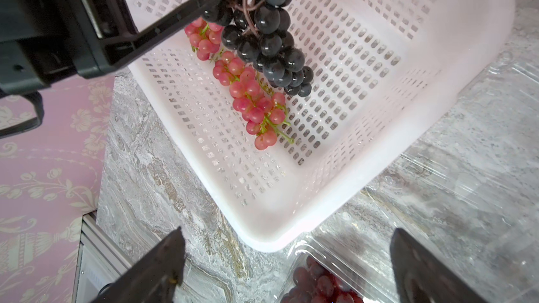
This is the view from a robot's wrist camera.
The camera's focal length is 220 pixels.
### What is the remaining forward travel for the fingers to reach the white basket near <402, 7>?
~14.8 centimeters

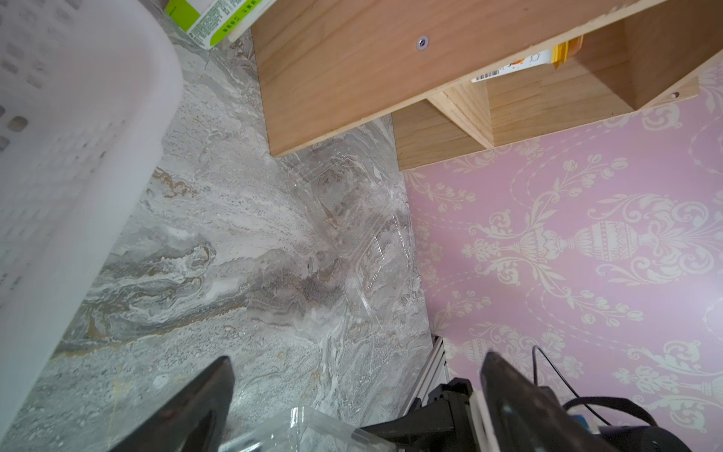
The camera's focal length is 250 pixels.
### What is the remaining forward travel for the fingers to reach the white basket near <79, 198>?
~4.5 centimeters

